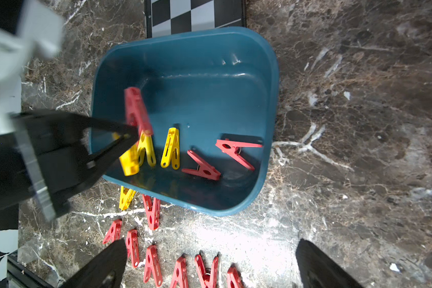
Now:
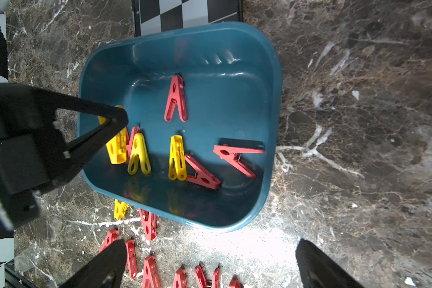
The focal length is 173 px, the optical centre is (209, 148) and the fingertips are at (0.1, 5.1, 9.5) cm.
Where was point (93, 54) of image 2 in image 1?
[106, 54]
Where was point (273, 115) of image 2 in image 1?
[271, 112]
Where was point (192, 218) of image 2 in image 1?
[193, 203]
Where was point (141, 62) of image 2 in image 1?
[151, 62]
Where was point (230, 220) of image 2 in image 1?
[227, 205]
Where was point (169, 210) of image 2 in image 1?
[172, 197]
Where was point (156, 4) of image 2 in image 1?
[167, 9]
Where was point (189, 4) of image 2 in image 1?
[198, 10]
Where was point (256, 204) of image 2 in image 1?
[252, 191]
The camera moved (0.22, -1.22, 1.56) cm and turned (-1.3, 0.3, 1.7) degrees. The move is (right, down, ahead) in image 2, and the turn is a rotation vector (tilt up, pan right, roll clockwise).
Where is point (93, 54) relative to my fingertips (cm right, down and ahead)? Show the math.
Match in image 1: (106, 54)
Lens distortion: small
With the camera's turn undone = (106, 54) rotated by (1.3, -0.3, -1.7) degrees = (101, 52)
Parallax in x = 101 − 93 = 8 px, too small to triangulate
Estimated depth ≈ 20.6 cm
Right of the camera ≈ -13.9 cm
Down from the camera ≈ -10.5 cm
Offset = (right, down, depth) − fingertips = (-13.9, -10.5, 20.6) − (0.1, 5.1, 9.5) = (-14.0, -15.6, 11.1) cm
Between the fingers? no
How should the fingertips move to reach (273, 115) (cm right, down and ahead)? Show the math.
Match in image 1: (271, 112)
Lens distortion: small
With the camera's turn undone = (271, 112) rotated by (1.3, -0.3, -1.7) degrees = (269, 106)
Parallax in y = 106 − 115 = -9 px, too small to triangulate
Estimated depth ≈ 12.7 cm
Right of the camera = (x − centre x) × depth / focal length = (273 − 209) × 12.7 / 173 = 4.7 cm
Down from the camera = (y − centre y) × depth / focal length = (115 − 148) × 12.7 / 173 = -2.4 cm
Offset = (right, down, depth) − fingertips = (4.7, -2.4, 12.7) − (0.1, 5.1, 9.5) = (4.6, -7.5, 3.2) cm
Between the fingers? no
